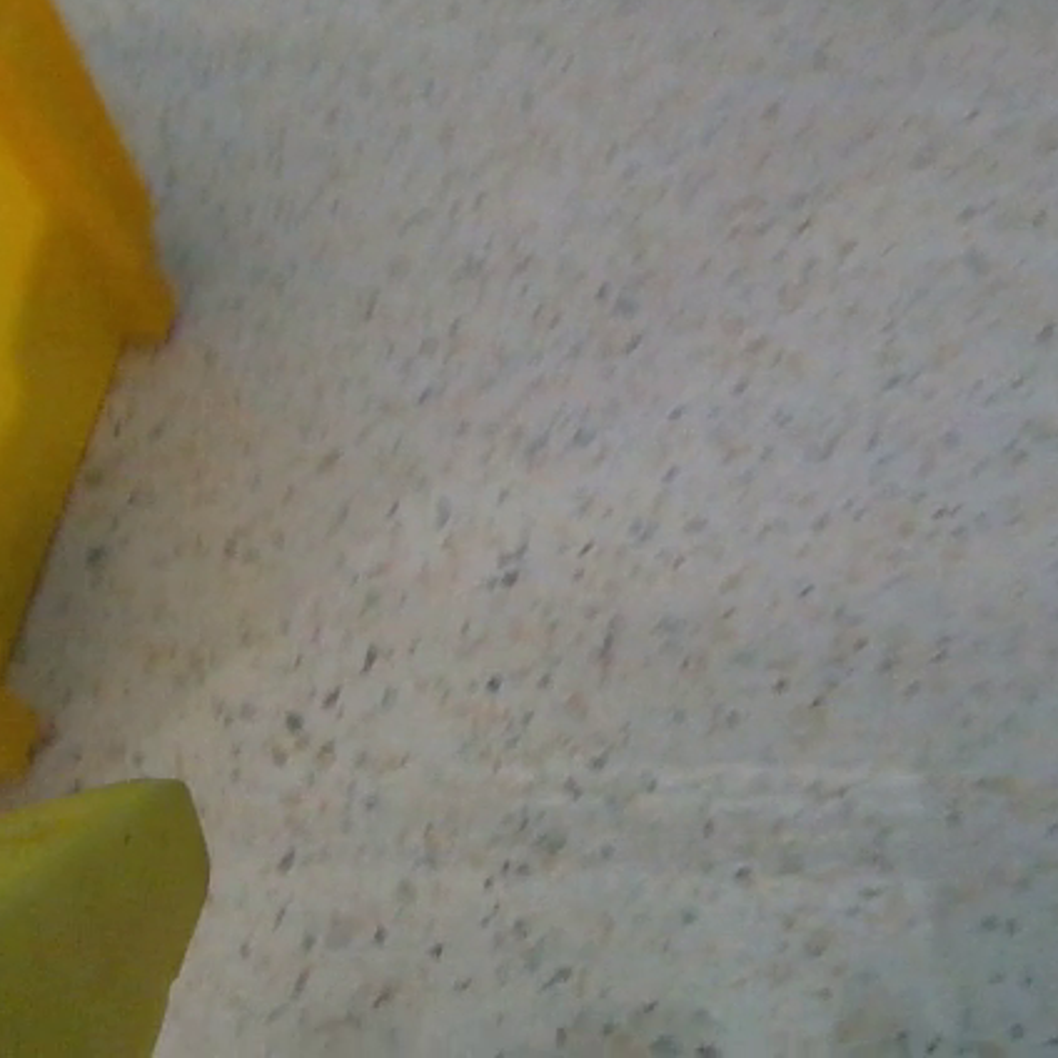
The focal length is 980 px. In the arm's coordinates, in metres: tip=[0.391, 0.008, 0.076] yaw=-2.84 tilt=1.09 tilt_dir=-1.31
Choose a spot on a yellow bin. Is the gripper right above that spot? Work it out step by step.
Yellow bin: pixel (11, 273)
Where the gripper would land: (649, 952)
Error right in the image ≈ -0.107 m
Error up in the image ≈ 0.092 m
Image right, in the arm's axes = (cos(yaw), sin(yaw)) = (cos(-2.84), sin(-2.84)) = (-0.955, -0.297)
Image up, in the arm's axes = (-sin(yaw), cos(yaw)) = (0.297, -0.955)
Move = error right · image right + error up · image up = -0.107 · (-0.955, -0.297) + 0.092 · (0.297, -0.955) = (0.130, -0.056) m
Target = tip + move = (0.391, 0.008) + (0.130, -0.056) = (0.521, -0.048) m
Distance to move = √(0.130² + (-0.056)²) = 0.142 m
Lined up (within 0.02 m)? 0.142 ≥ 0.02, so no
